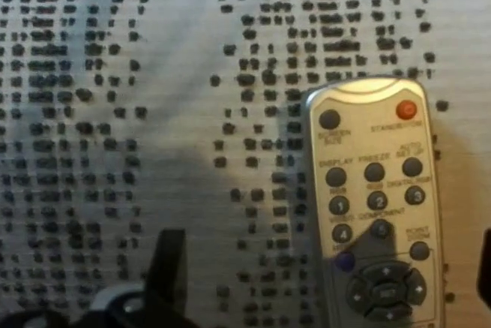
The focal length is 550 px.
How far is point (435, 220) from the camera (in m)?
0.201
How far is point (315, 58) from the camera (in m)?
0.221
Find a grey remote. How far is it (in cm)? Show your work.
Location: (365, 113)
Opposite edges: (312, 228), (440, 218)
Size in the image = √((440 − 312)² + (228 − 218)²) = 128 px
Actual size ≈ 4.7 cm
Distance from the camera = focal length × actual size ÷ size in the image = 550 × 4.7 ÷ 128 = 20.2 cm
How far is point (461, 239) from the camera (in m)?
0.219
